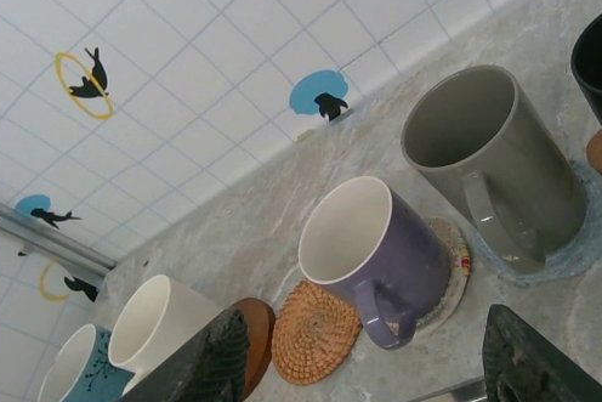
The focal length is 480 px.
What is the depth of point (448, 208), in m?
0.413
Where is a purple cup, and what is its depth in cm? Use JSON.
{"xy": [395, 262], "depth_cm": 31.4}
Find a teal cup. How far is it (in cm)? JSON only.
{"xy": [81, 384], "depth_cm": 41.9}
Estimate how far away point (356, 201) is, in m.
0.367
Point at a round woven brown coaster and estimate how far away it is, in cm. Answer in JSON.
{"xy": [317, 329], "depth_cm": 42.2}
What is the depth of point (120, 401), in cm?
6.1
